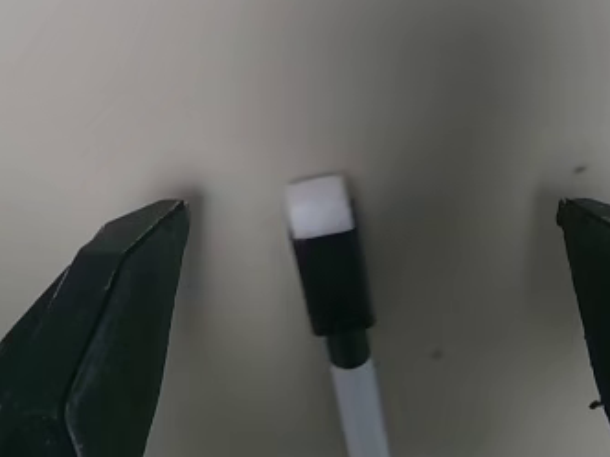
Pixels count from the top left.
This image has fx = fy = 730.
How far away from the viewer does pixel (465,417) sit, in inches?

7 inches.

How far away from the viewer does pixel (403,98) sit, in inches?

5 inches.

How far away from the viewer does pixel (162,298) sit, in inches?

4 inches.

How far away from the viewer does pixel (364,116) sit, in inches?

5 inches.

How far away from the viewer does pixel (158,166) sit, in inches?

5 inches.

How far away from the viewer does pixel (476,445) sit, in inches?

7 inches.

